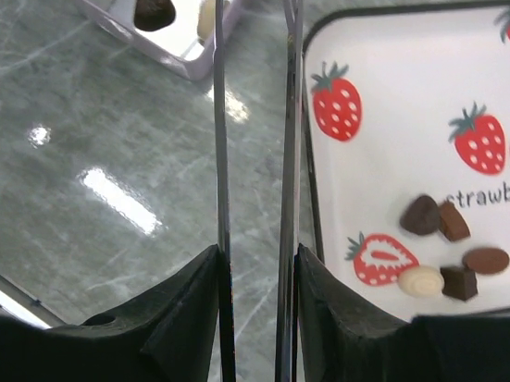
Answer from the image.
how far r the fingers from the strawberry-printed tray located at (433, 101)
Use cm. Number only.
=> 24.3
